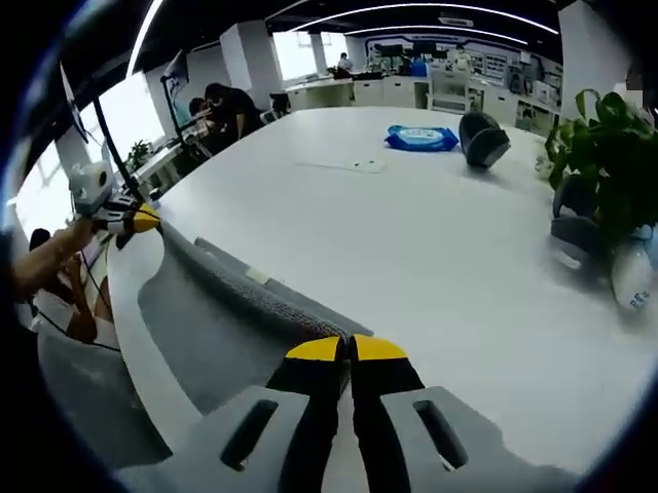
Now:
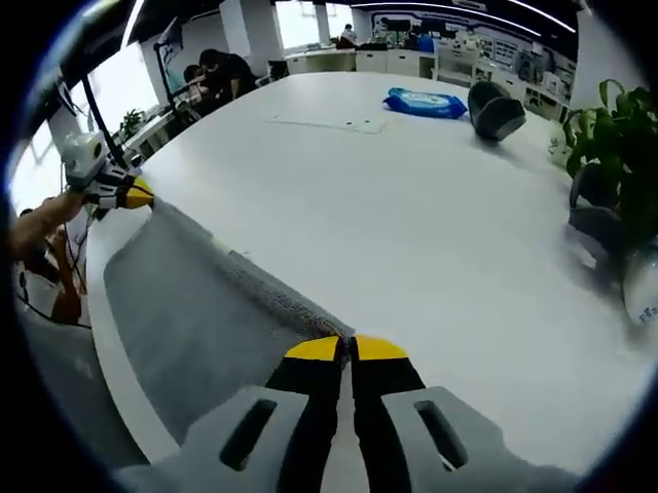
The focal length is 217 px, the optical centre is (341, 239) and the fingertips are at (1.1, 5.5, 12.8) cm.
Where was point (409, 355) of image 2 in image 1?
[408, 355]
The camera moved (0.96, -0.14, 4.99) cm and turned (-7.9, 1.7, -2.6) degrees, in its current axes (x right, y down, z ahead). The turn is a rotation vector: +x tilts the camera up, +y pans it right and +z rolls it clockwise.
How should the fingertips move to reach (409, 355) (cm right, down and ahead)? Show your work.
Match in image 1: (408, 355)
Lens distortion: too large to triangulate
Depth: about 13.3 cm
Right of the camera: about 4.9 cm
Down from the camera: about 8.3 cm
Offset = (right, down, depth) - fingertips = (4.9, 8.3, 13.3) - (1.1, 5.5, 12.8) = (3.8, 2.8, 0.5) cm
Between the fingers? no
